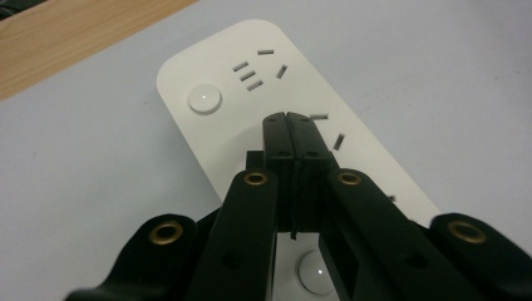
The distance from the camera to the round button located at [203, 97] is 12.5 cm.
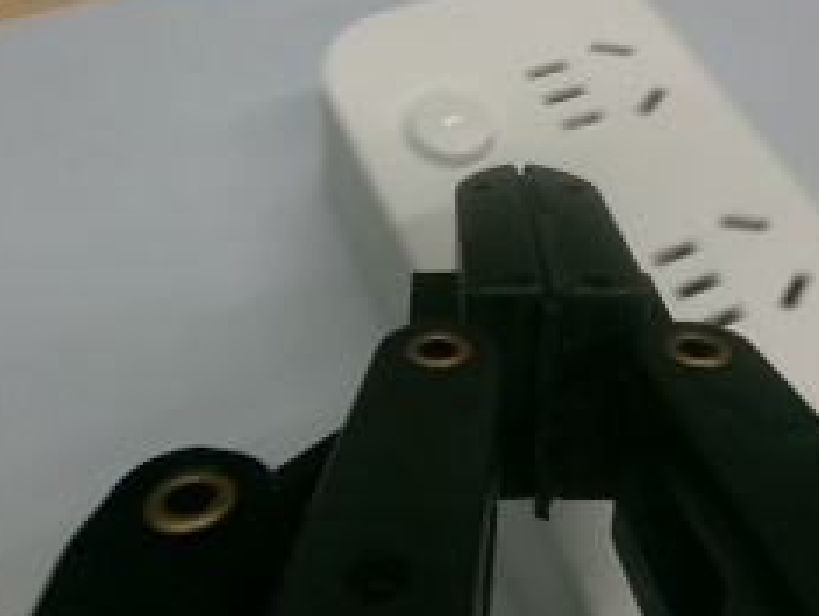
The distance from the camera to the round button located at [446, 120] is 13.2 cm.
